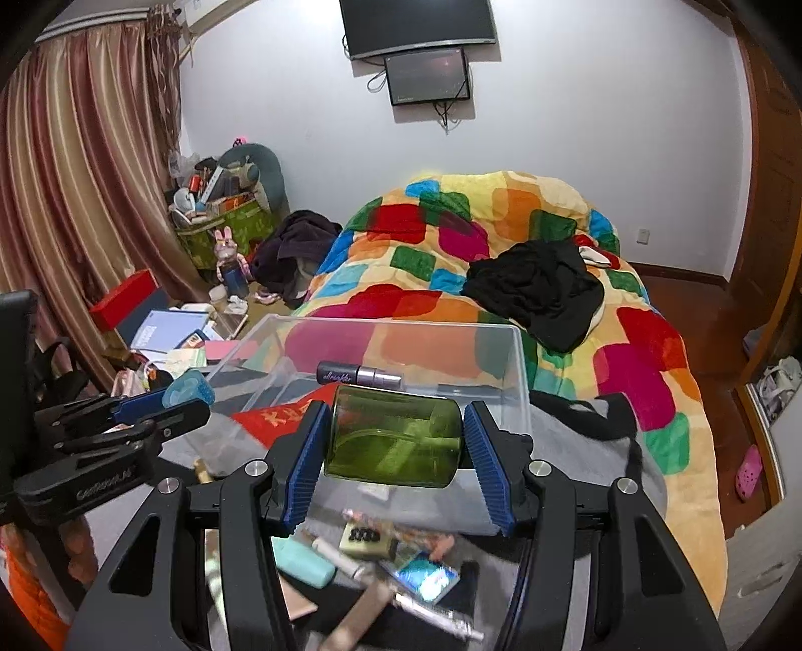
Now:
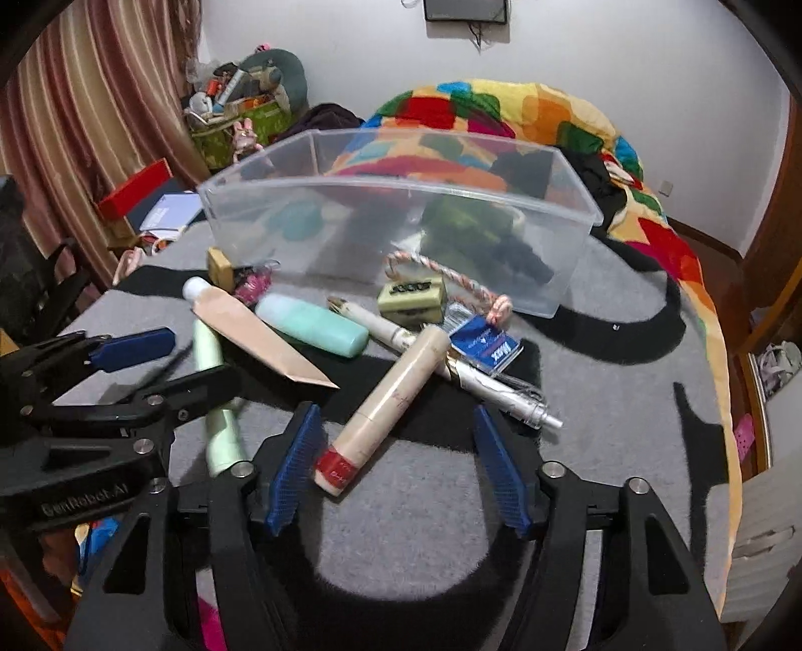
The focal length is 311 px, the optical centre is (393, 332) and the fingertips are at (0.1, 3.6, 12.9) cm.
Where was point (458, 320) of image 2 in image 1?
[407, 556]
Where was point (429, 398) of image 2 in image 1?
[388, 617]
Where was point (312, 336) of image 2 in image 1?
[291, 568]
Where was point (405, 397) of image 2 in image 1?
[361, 630]
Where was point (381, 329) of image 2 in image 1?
[345, 566]
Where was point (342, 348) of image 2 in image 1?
[316, 581]
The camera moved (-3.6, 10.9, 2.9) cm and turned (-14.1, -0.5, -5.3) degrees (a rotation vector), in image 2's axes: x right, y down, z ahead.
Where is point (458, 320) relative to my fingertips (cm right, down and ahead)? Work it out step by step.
Same point in image 1: (407, 556)
Lens distortion: too large to triangulate
Depth ≈ 16.5 cm
Right of the camera = (x - centre x) · depth / focal length = (458 - 393) · 16.5 / 311 = 3.4 cm
Down from the camera = (y - centre y) · depth / focal length = (320 - 332) · 16.5 / 311 = -0.6 cm
Offset = (right, down, depth) - fingertips = (3.4, -0.6, 16.5) - (0.1, 3.6, 12.9) = (3.3, -4.2, 3.6) cm
Would the fingertips close on that exact spot? no
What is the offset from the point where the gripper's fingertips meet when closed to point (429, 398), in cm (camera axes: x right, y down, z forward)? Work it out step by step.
Same point in image 1: (388, 617)
Lens distortion: too large to triangulate
Depth ≈ 14.1 cm
Right of the camera = (x - centre x) · depth / focal length = (429 - 393) · 14.1 / 311 = 1.6 cm
Down from the camera = (y - centre y) · depth / focal length = (398 - 332) · 14.1 / 311 = 3.0 cm
Offset = (right, down, depth) - fingertips = (1.6, 3.0, 14.1) - (0.1, 3.6, 12.9) = (1.5, -0.6, 1.2) cm
Would the fingertips close on that exact spot? maybe
